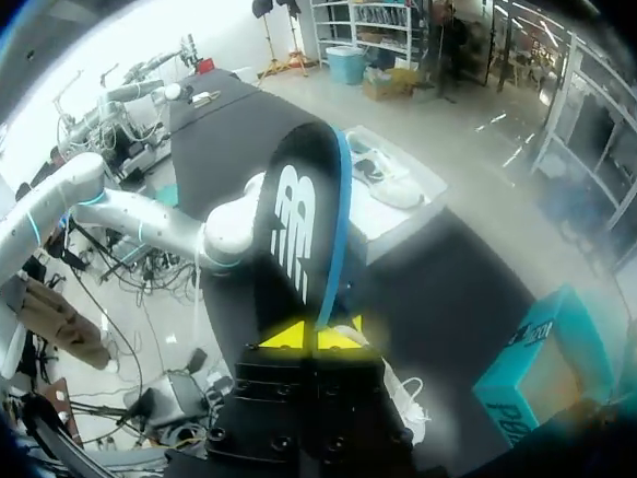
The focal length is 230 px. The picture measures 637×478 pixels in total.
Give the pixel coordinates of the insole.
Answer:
(298, 230)

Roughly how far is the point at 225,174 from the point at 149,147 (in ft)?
8.529

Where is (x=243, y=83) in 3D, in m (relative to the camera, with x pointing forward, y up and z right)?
(1.514, 1.278, -0.613)

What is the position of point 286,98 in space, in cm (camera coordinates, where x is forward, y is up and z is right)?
(294.1, 206.6, -45.9)

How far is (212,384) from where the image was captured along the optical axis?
91.2cm

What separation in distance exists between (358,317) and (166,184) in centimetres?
256.8

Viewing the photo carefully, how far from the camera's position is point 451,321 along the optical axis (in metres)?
0.423

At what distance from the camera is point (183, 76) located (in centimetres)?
271.0

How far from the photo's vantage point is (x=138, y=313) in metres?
1.313

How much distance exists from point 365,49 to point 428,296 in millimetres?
3982

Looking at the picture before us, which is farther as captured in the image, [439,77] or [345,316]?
[439,77]

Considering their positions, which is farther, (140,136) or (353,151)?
(140,136)

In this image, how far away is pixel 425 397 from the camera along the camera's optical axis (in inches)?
13.54

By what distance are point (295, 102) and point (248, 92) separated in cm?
173.6

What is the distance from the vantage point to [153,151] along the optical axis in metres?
2.397

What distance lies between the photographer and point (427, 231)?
55.4cm

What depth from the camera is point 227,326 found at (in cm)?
48.0

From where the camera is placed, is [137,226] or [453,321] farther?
[453,321]
